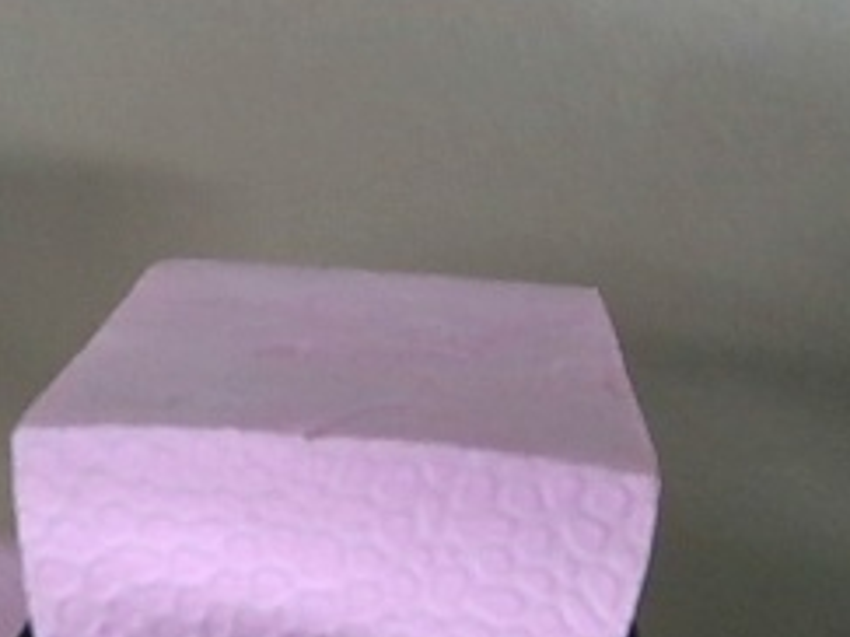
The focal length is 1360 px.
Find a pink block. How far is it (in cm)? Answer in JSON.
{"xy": [337, 509], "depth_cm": 12.2}
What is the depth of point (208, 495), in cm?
12.2
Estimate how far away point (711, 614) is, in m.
0.350
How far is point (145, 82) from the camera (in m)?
0.306
